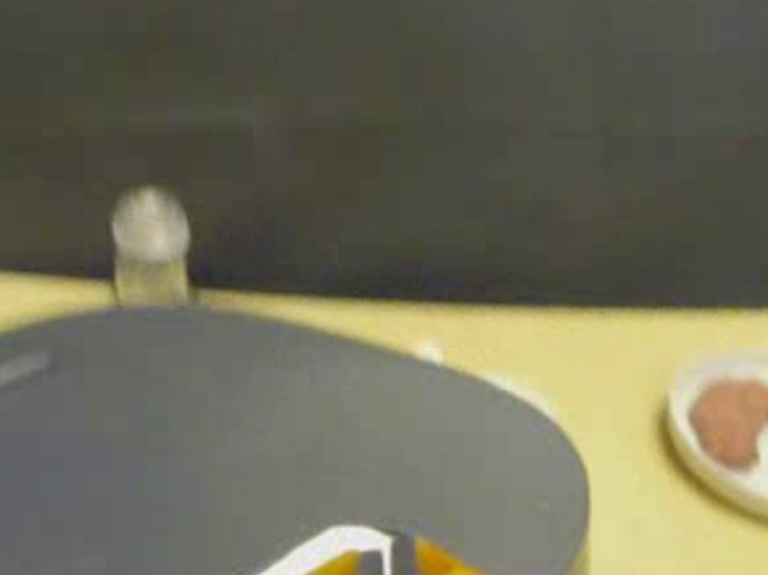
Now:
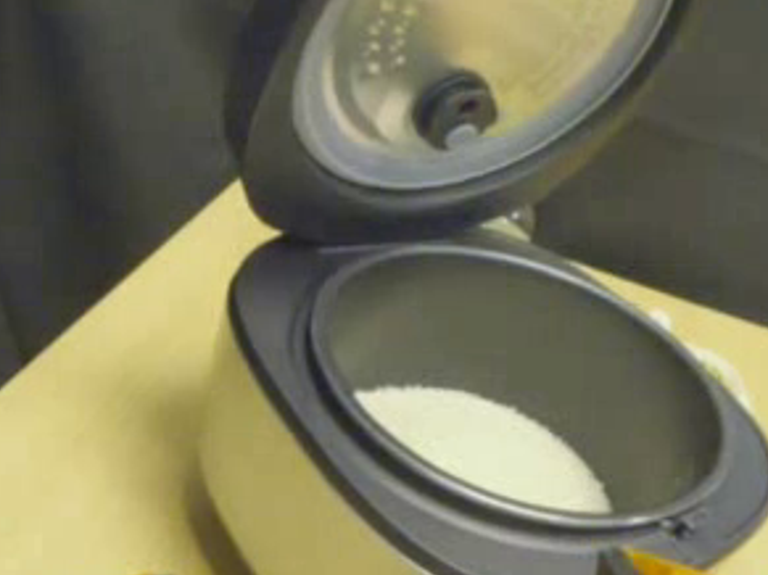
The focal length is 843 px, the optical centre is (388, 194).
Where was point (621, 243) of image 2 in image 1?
[361, 266]
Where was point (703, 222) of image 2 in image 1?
[450, 224]
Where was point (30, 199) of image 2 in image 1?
out of view
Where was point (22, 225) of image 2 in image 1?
out of view
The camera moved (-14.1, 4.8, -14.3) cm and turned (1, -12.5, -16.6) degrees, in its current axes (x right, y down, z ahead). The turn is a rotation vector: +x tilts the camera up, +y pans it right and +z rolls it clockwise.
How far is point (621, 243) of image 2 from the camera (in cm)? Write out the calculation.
Match in image 1: (361, 266)
Lens distortion: too large to triangulate
Estimated depth ≈ 90.7 cm
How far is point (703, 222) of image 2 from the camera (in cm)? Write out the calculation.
Match in image 1: (450, 224)
Lens distortion: too large to triangulate
Estimated depth ≈ 89.0 cm
